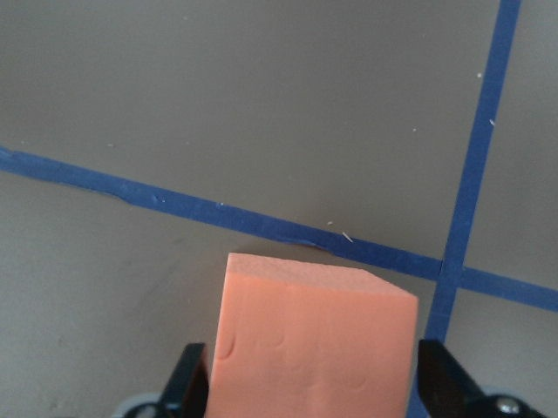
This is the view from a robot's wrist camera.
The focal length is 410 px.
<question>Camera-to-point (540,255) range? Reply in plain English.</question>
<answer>In this image, the depth of point (540,255) is roughly 0.191 m.</answer>
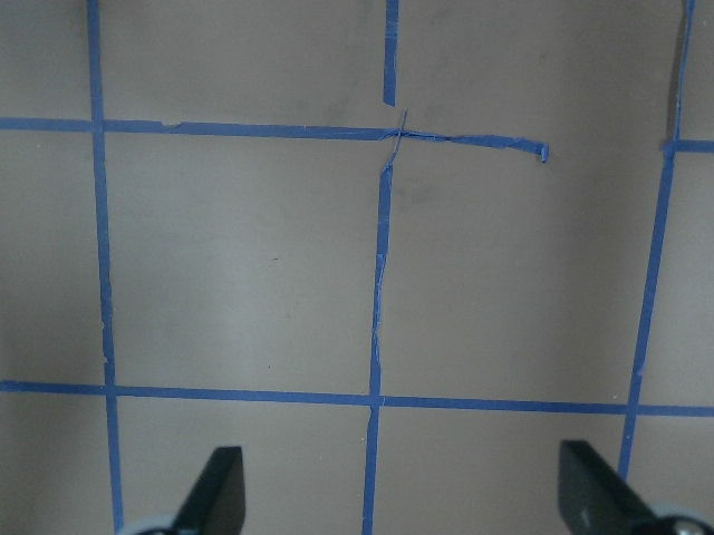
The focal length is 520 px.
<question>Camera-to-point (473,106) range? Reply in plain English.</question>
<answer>In this image, the depth of point (473,106) is roughly 0.435 m.</answer>
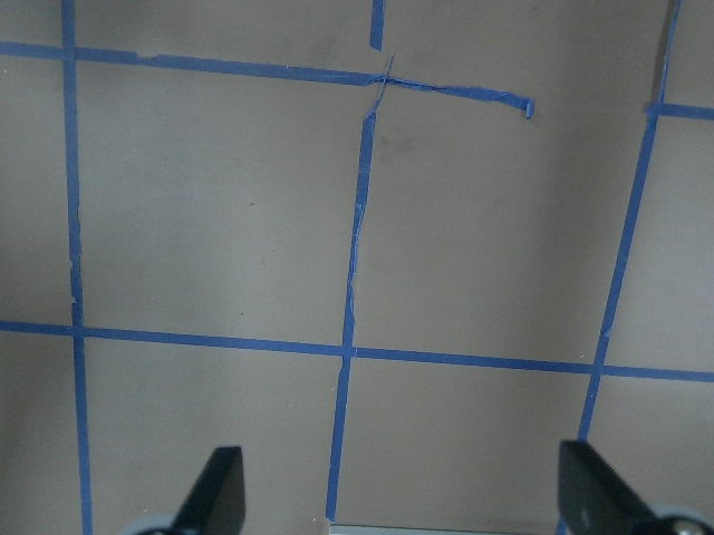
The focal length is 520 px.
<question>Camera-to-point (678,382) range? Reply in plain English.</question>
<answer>In this image, the depth of point (678,382) is roughly 0.502 m.</answer>
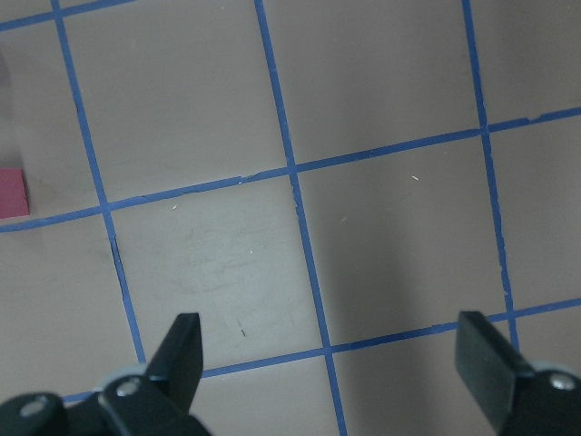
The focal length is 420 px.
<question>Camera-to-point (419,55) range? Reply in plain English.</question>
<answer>In this image, the depth of point (419,55) is roughly 0.520 m.</answer>
